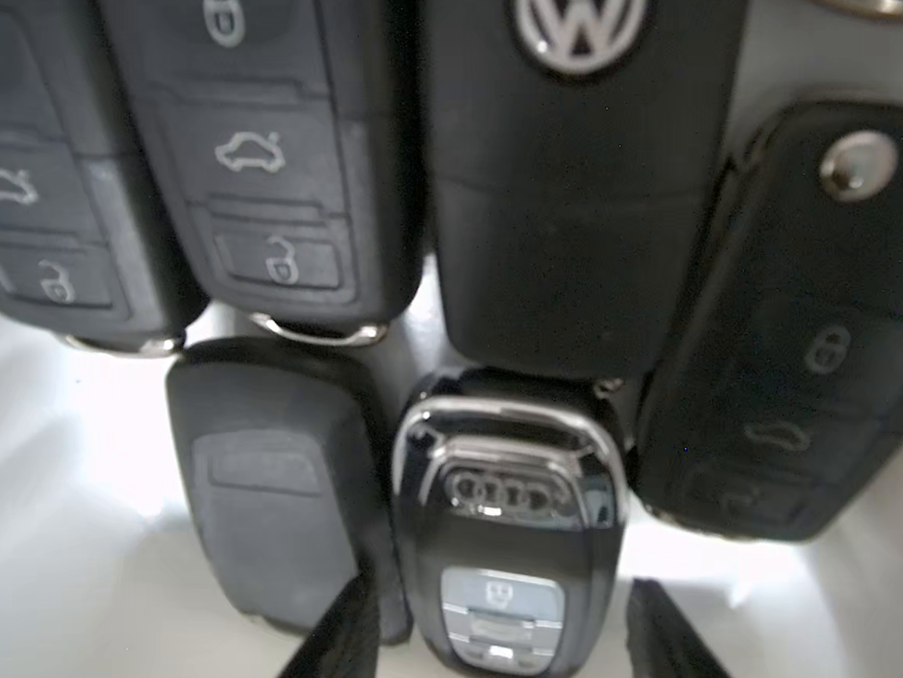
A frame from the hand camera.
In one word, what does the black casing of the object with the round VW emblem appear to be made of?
Plastic
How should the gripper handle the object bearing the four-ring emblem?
It should grasp the object gently by its sides and avoid pressing the buttons on its face.
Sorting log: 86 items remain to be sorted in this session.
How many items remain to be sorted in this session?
86 items
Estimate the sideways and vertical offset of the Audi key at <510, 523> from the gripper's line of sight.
left by 0.1 cm / up by 2.0 cm
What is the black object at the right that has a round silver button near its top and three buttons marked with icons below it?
It is a car key fob.
